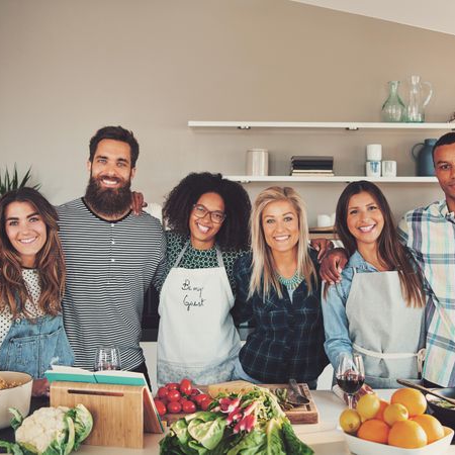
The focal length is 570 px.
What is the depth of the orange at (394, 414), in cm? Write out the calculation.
Opposite edges: (383, 415), (409, 415)
Real size ≈ 5.9 cm
Apparent size = 409 − 383 = 26 px
Distance from the camera = focal length × real size ÷ apparent size = 570 × 5.9 ÷ 26 = 129.3 cm
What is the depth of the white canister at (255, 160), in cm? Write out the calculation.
Opposite edges: (257, 148), (257, 176)
Real size ≈ 22.0 cm
Apparent size = 176 − 148 = 28 px
Distance from the camera = focal length × real size ÷ apparent size = 570 × 22.0 ÷ 28 = 447.9 cm
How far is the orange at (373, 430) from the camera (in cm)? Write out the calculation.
Opposite edges: (357, 431), (389, 431)
Real size ≈ 7.2 cm
Apparent size = 389 − 357 = 32 px
Distance from the camera = focal length × real size ÷ apparent size = 570 × 7.2 ÷ 32 = 128.2 cm
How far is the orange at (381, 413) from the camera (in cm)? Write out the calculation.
Opposite edges: (385, 401), (378, 420)
Real size ≈ 4.9 cm
Apparent size = √((385 − 378)² + (420 − 401)²) = 20 px
Distance from the camera = focal length × real size ÷ apparent size = 570 × 4.9 ÷ 20 = 139.7 cm
